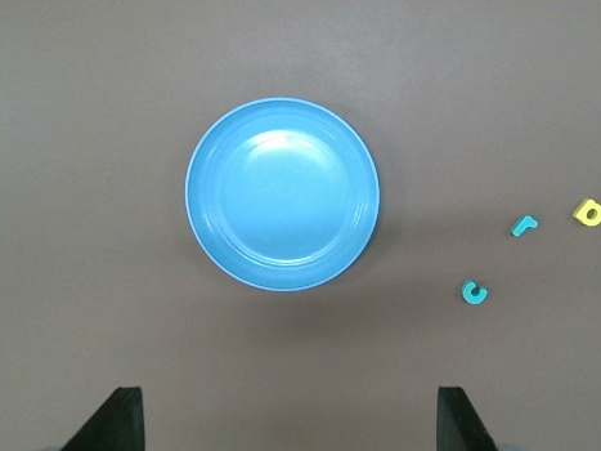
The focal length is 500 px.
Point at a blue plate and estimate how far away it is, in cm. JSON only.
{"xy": [283, 183], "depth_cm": 52.1}
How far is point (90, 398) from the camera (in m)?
0.57
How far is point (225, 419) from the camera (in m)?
0.57
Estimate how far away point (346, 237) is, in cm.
51.9
